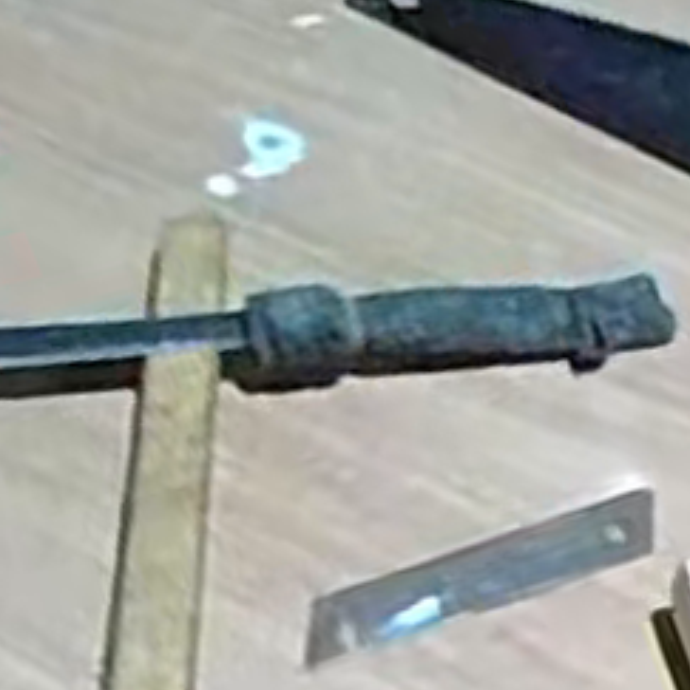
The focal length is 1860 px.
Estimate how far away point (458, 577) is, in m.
0.433
